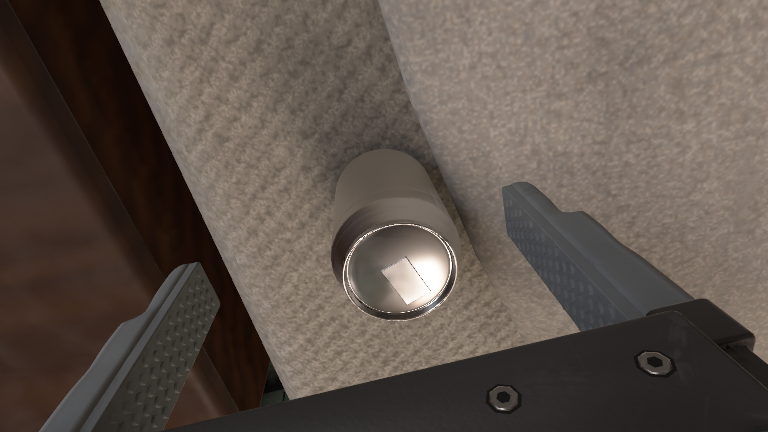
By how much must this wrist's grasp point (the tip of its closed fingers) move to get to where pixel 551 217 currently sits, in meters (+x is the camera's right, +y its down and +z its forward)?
(0.058, -0.011, -0.034)

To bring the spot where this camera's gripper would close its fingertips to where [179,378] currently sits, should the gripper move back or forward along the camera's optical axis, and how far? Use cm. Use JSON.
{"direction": "back", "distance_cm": 3.1}

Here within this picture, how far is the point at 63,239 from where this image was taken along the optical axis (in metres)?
0.268

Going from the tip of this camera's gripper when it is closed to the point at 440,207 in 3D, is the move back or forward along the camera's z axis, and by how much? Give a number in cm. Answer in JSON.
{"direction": "forward", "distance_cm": 5.1}

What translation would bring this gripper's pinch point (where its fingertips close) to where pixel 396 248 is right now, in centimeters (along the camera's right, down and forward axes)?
(1.6, 0.4, 3.8)

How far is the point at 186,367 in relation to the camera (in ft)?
0.408

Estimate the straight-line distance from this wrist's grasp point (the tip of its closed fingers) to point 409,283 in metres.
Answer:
0.055

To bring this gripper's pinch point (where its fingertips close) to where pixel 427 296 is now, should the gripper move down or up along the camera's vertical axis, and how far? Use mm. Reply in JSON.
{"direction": "down", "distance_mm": 28}

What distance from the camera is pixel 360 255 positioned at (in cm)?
19.0

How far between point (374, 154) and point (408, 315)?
0.341 ft

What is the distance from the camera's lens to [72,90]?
0.292 meters

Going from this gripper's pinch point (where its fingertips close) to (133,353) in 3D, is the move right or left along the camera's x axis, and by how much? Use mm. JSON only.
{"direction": "left", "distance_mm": 55}

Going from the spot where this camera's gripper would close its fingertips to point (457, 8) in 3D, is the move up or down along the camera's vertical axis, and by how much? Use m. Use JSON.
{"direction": "up", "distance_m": 0.100}

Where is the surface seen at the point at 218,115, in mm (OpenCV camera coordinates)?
(-105, -64, 262)

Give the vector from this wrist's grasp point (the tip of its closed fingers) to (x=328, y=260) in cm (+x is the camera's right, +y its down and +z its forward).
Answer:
(-3.2, 2.2, 16.1)

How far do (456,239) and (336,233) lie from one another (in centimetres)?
5.8

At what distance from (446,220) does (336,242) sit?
0.176 feet

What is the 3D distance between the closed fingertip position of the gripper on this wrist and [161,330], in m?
0.067

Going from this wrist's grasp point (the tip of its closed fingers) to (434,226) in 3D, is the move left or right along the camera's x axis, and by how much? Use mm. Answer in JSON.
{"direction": "right", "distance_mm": 33}

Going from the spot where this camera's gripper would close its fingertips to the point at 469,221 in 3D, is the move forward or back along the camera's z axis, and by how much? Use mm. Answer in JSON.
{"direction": "forward", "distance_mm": 81}
